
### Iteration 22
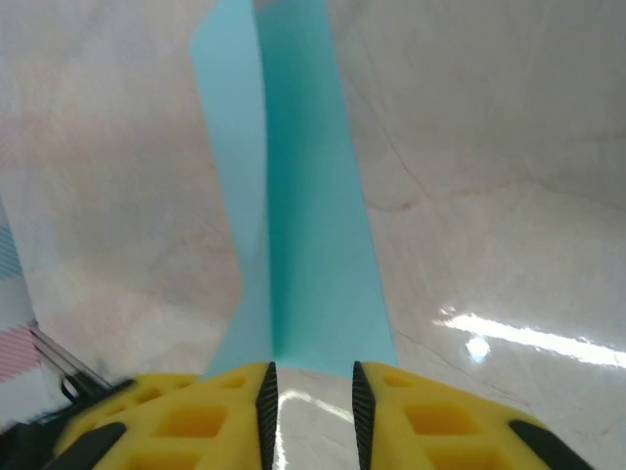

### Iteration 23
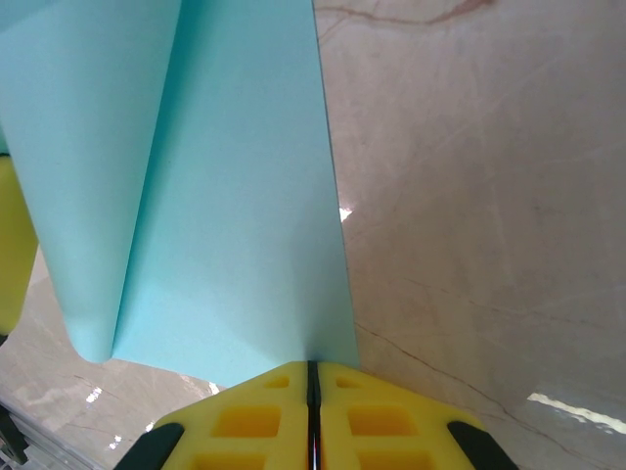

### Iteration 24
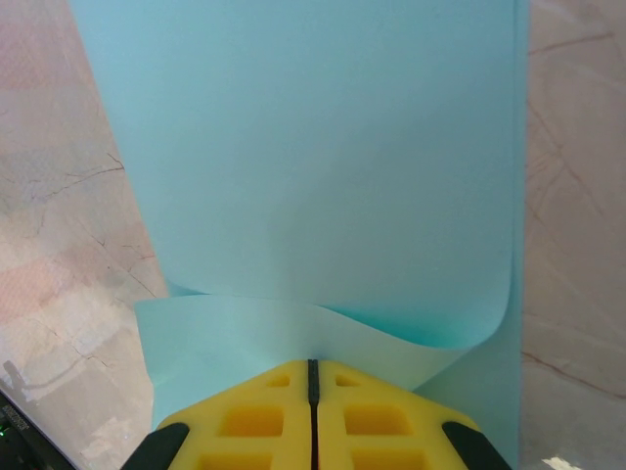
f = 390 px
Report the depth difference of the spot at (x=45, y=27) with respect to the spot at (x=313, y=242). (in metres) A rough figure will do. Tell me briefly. 0.03 m behind.
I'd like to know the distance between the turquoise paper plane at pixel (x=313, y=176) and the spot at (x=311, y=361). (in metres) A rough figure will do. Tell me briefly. Best guess: 0.04 m.
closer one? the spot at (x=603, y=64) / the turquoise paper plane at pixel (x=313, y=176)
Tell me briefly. That would be the spot at (x=603, y=64).
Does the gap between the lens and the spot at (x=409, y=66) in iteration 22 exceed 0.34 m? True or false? false
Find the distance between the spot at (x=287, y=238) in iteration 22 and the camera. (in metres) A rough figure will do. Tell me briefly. I'd estimate 0.21 m.
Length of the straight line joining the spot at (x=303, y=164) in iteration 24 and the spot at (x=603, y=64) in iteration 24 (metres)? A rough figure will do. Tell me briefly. Close to 0.05 m.
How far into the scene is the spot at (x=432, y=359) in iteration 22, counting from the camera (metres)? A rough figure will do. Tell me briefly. It's about 0.17 m away.
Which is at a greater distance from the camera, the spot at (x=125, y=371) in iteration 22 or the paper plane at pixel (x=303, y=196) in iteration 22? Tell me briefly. That's the spot at (x=125, y=371) in iteration 22.
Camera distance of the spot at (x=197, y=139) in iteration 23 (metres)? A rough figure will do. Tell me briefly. Looks like 0.07 m.
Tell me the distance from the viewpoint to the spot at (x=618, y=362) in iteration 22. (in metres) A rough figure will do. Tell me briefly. Maybe 0.12 m.
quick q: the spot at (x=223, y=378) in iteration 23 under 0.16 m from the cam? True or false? true
